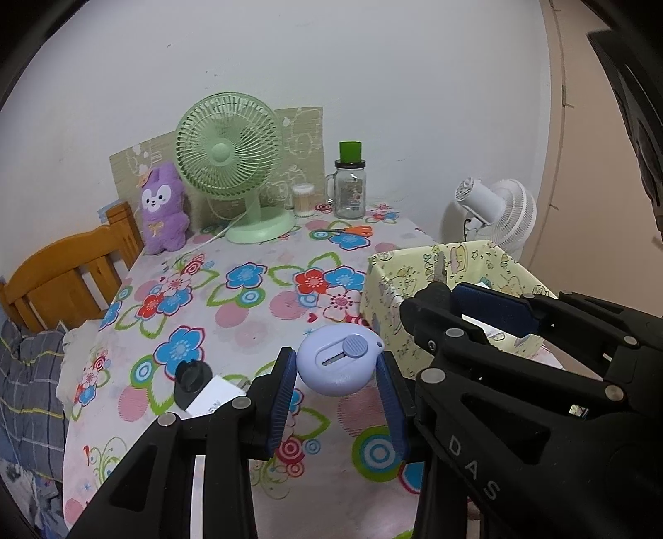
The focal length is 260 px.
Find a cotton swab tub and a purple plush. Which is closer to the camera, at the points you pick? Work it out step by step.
Cotton swab tub: pixel (303, 199), depth ≈ 60.7 cm
Purple plush: pixel (162, 207), depth ≈ 47.8 cm
Compare the depths: 47.8 < 60.7
Closer to the camera: purple plush
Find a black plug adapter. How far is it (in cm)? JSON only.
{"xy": [191, 375], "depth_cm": 25.6}
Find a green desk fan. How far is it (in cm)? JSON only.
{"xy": [230, 162], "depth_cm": 38.0}
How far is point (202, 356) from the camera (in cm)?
29.6
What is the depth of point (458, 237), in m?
0.935
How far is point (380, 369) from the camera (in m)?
0.109
